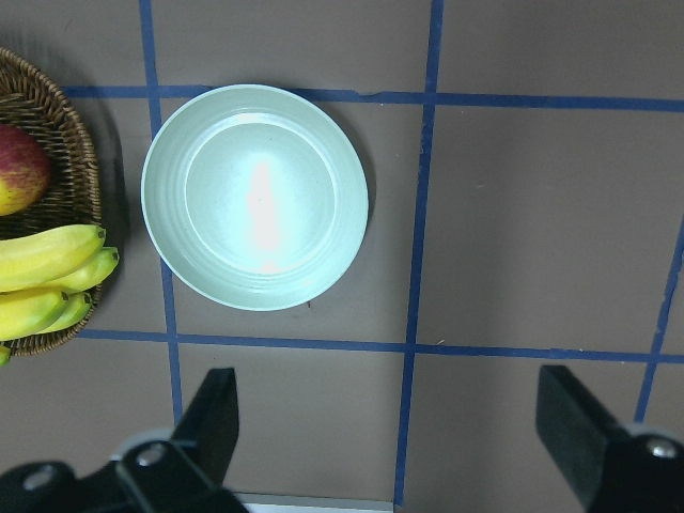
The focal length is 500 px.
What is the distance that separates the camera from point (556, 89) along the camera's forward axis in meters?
0.419

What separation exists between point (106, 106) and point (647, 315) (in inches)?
21.04

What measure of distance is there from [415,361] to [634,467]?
415mm

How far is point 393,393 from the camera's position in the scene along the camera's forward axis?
0.514 meters

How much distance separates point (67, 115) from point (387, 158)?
267 mm

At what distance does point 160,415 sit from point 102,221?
0.702 feet

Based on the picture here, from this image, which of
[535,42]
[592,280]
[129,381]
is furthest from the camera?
[129,381]

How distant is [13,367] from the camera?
0.521 meters

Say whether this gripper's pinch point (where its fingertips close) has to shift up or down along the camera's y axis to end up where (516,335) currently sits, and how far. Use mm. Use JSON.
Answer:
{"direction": "down", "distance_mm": 40}

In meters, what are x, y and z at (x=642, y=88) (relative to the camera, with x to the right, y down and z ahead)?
(0.244, -0.140, 0.417)

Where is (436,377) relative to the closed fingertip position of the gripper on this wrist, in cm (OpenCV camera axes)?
(7.5, 8.6, 34.7)

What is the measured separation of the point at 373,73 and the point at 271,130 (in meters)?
0.099

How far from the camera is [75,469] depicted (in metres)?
0.559

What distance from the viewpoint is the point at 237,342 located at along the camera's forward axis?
502 mm

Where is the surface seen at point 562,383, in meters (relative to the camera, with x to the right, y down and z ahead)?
(0.055, 0.033, 0.129)

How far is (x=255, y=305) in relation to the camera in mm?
460

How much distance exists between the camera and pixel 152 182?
0.433 meters

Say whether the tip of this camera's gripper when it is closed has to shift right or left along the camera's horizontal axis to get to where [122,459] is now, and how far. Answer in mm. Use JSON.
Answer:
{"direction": "left", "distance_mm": 57}

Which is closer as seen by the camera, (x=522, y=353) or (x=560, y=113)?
(x=560, y=113)

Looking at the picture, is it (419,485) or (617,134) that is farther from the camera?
(419,485)

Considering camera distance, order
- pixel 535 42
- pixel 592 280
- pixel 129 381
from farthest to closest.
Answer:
1. pixel 129 381
2. pixel 592 280
3. pixel 535 42

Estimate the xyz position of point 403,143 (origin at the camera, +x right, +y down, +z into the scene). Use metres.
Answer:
(0.046, -0.097, 0.438)

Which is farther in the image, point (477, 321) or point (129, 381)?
point (129, 381)

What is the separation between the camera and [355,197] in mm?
435

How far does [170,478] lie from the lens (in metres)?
0.091

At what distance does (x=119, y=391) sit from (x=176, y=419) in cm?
6.7

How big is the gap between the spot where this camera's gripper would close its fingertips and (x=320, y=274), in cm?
30.2
